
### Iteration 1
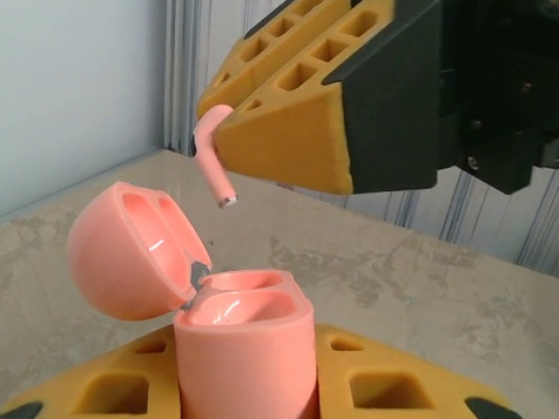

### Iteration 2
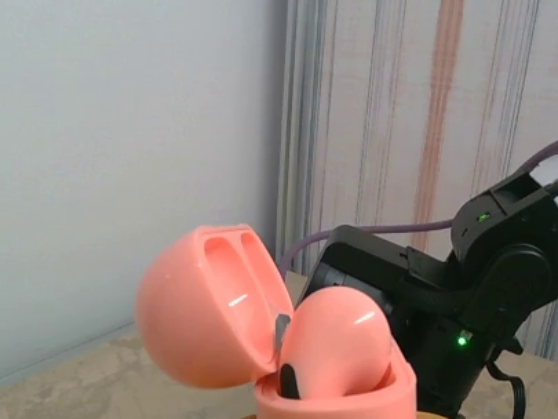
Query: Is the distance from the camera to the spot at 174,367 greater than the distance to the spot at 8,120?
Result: no
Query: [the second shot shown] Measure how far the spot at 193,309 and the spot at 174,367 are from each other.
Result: About 0.5 in apart.
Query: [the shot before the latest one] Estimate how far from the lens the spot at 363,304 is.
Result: It's 21.8 in away.
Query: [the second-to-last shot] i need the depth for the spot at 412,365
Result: Somewhere near 2.9 in.
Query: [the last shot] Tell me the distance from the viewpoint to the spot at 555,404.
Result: It's about 23.0 in away.
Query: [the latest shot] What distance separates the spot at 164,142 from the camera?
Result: Estimated at 32.7 in.
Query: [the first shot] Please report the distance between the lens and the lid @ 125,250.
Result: Depth: 2.4 in.
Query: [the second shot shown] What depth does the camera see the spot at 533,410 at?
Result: Approximately 22.6 in.
